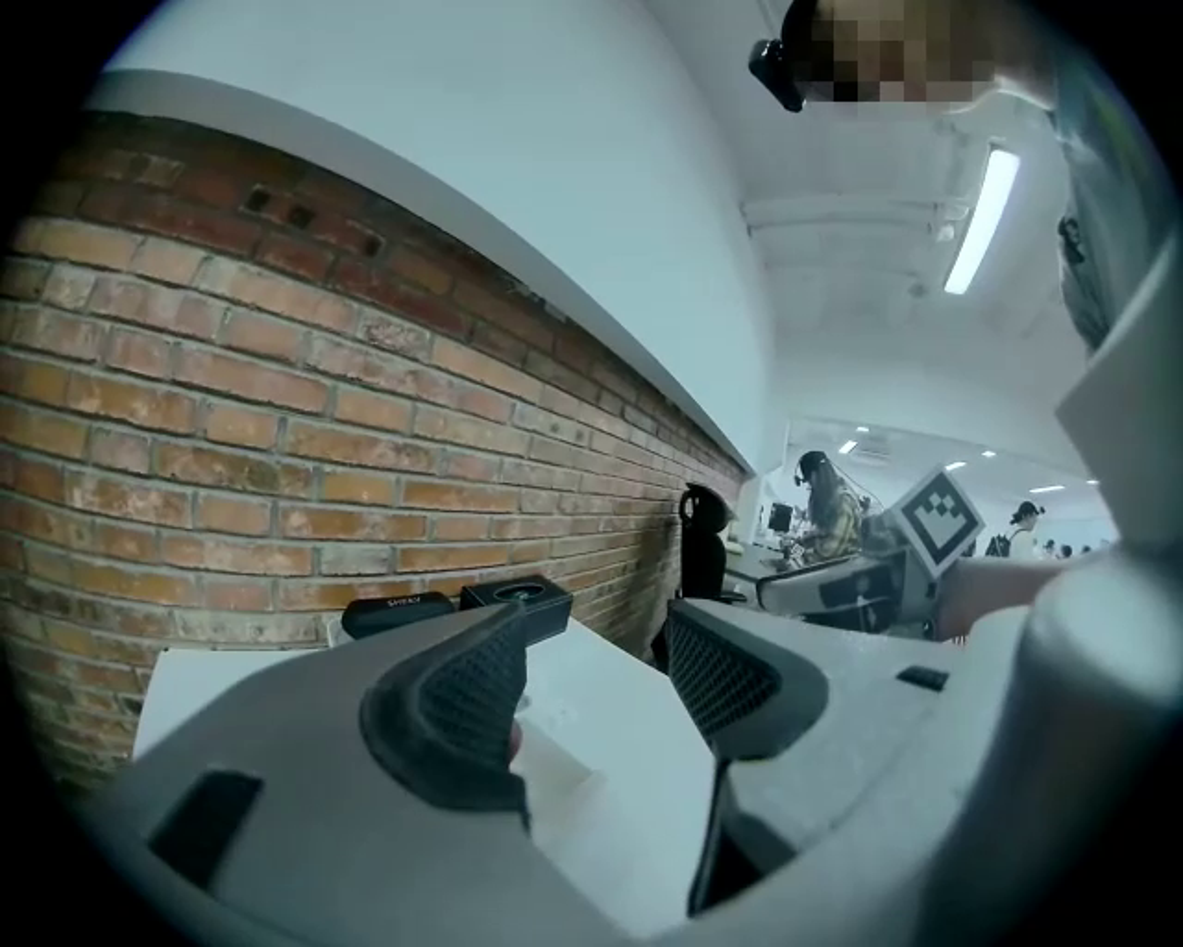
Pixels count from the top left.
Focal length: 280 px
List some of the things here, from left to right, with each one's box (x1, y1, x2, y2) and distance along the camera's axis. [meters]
black box: [460, 575, 573, 647]; 0.516 m
black office chair: [651, 483, 747, 671]; 1.004 m

